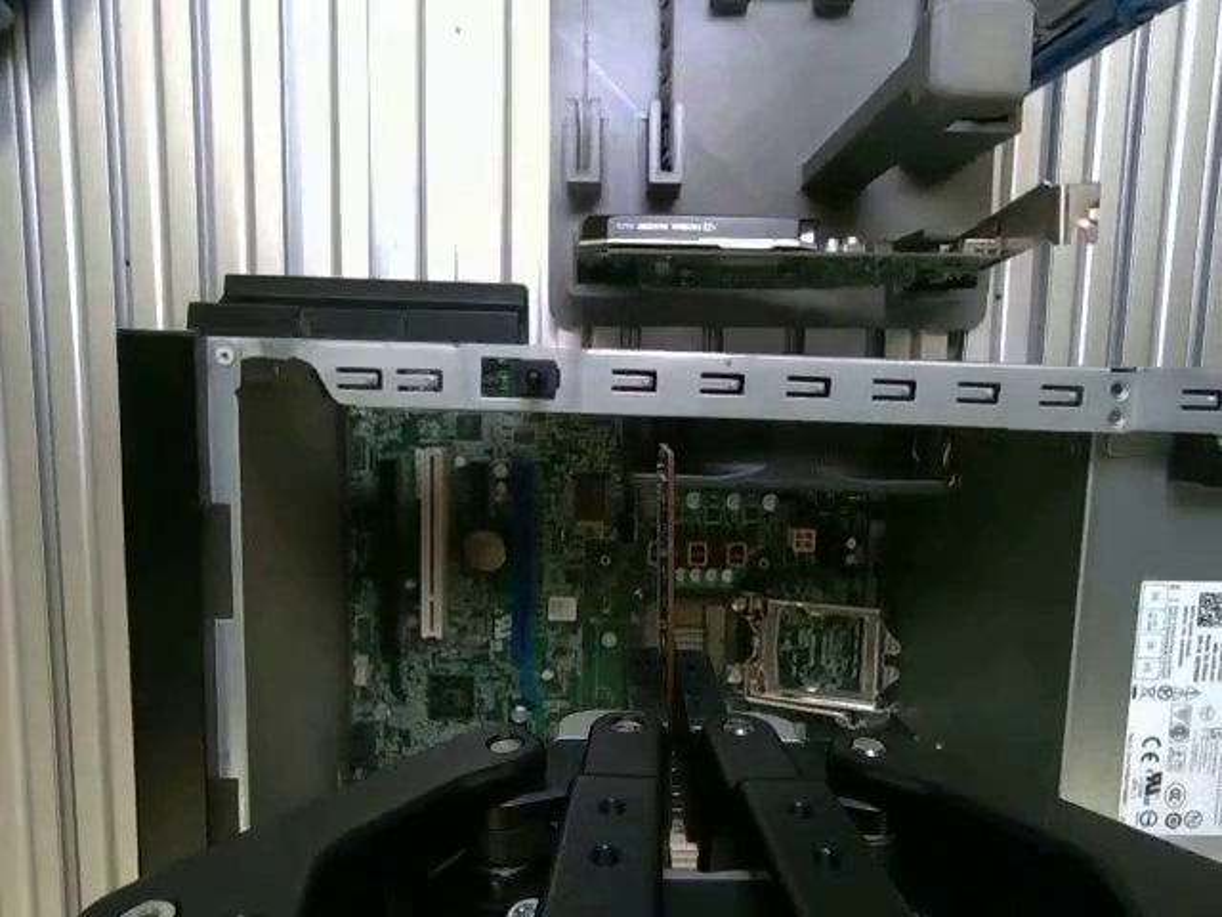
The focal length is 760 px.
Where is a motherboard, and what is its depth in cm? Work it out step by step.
Position in the image: (503, 530)
Opposite edges: (349, 593), (879, 583)
Size in the image = √((879 − 349)² + (593 − 583)²) = 530 px
Real size ≈ 25.2 cm
Depth = focal length × real size / size in the image = 760 × 25.2 / 530 = 36.1 cm
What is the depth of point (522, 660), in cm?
36.1
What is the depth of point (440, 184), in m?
0.347
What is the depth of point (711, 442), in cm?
21.2
